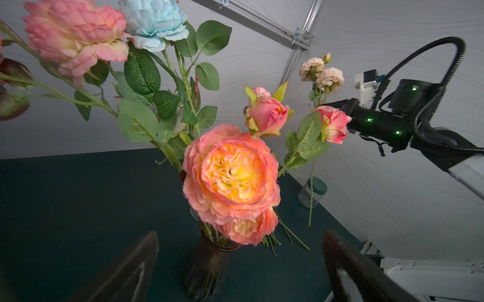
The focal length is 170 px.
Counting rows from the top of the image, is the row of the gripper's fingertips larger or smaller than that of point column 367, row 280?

The row number is smaller for the gripper's fingertips.

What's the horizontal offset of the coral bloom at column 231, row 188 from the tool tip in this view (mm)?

To be in line with the coral bloom at column 231, row 188, the fingertips should slide 6 millimeters left.

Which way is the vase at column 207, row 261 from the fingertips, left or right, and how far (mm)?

The side offset from the fingertips to the vase at column 207, row 261 works out to 62 millimeters left.

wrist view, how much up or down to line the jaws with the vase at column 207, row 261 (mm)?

The TCP, moving up or down in the tool frame to center on the vase at column 207, row 261, needs to go 245 millimeters down.

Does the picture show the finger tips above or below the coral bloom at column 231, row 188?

The finger tips appear below the coral bloom at column 231, row 188 in the picture.

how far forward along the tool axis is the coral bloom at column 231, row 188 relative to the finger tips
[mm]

To be level with the coral bloom at column 231, row 188, the gripper must still advance 37 millimeters.

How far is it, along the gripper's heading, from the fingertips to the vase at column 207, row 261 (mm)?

Counting only the direction the gripper points, the vase at column 207, row 261 is ahead of the jaw tips by 136 millimeters.

